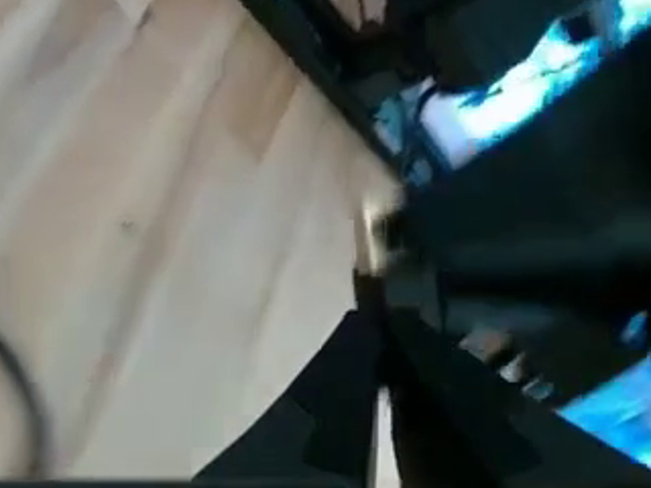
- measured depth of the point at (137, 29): 39.4 centimetres
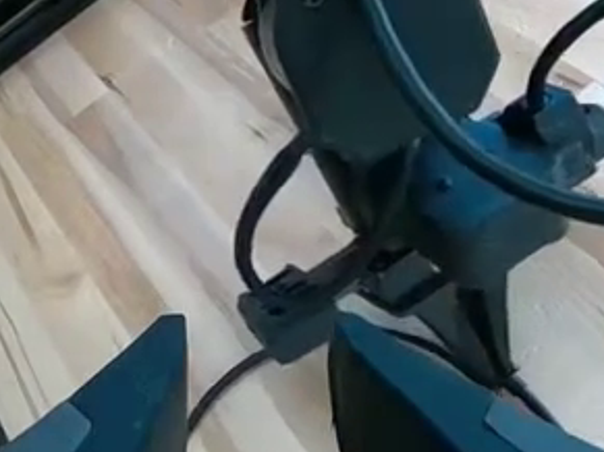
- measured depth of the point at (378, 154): 22.5 centimetres
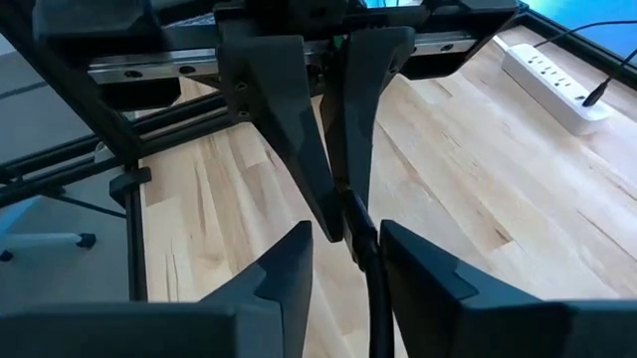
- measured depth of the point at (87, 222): 144.1 centimetres
